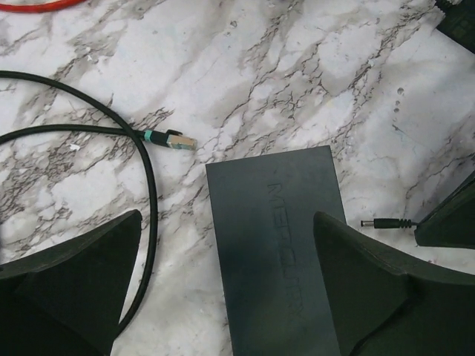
Along the gripper's pointing direction, the small black power adapter @ column 457, row 25 lies ahead of the fingertips by 19.2 cm.
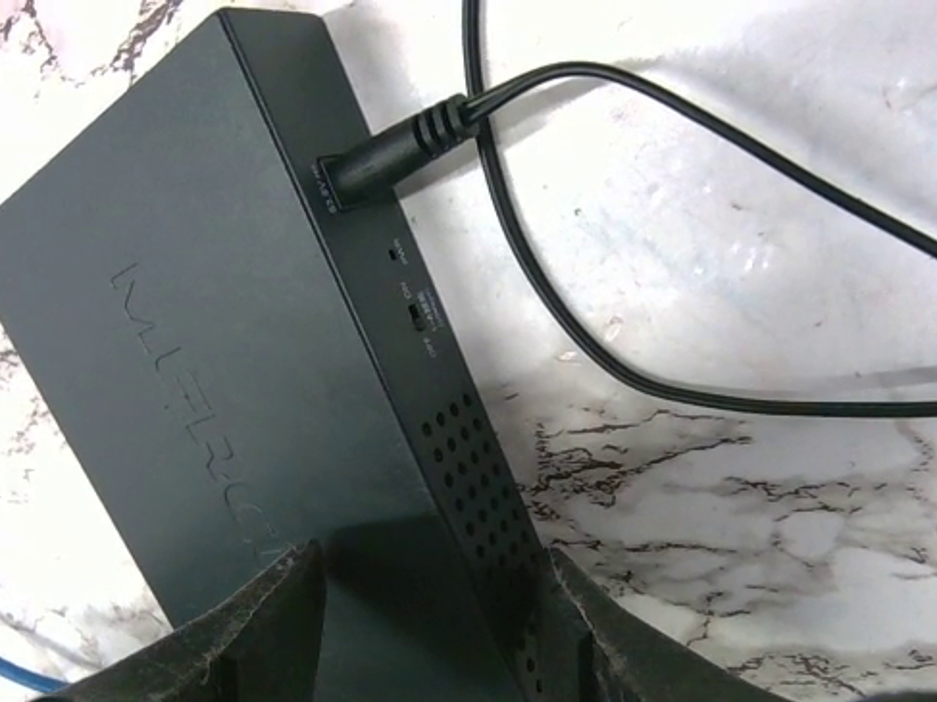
Along the gripper's pointing direction, the black plug @ column 366, row 172 lies ahead of the fingertips by 3.5 cm.
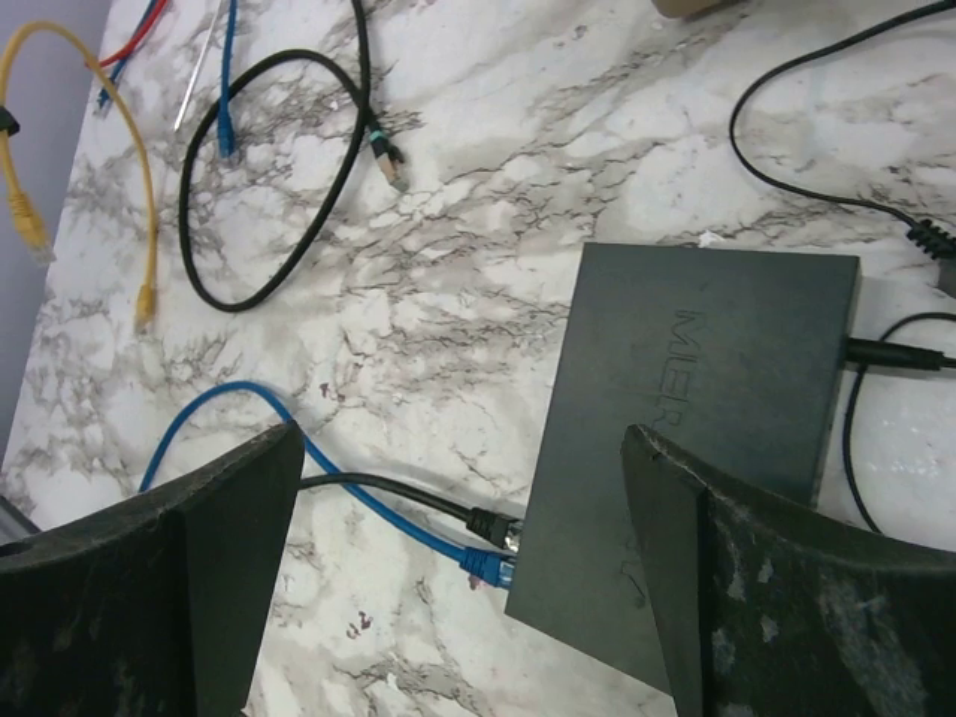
Along the gripper's pointing direction, the yellow plug @ column 27, row 223 lies ahead of the fingertips by 23.8 cm.
